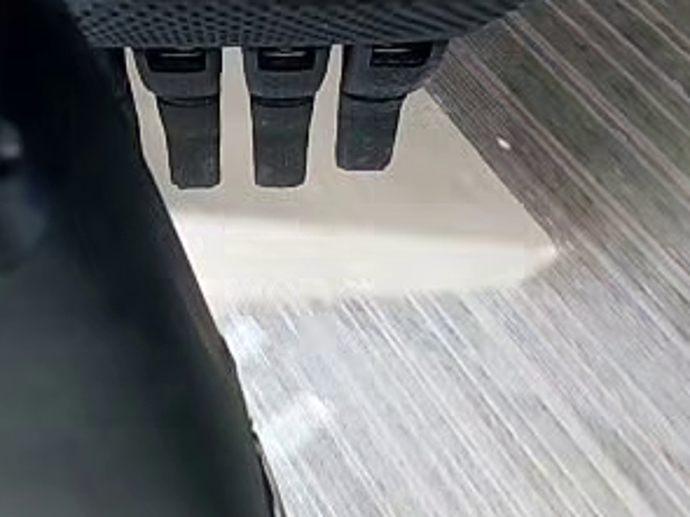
Is the spot at (352, 307) further back in the scene than the spot at (298, 33)? Answer yes or no.
Yes.

How far from the camera would you say the spot at (314, 249) is in cm?
29.9

Estimate the camera's range to the spot at (419, 8). In cm, please.
7.9

Tell me the distance from the viewpoint to the spot at (651, 251). In cm, please.
61.6

If I'm looking through this camera, how far away is the spot at (143, 78) in cm?
11.9

Give the depth of the spot at (408, 73) relative to the camera. In cm, please.
12.5

From the spot at (419, 8), how far is the spot at (651, 251) in cm?
58.7

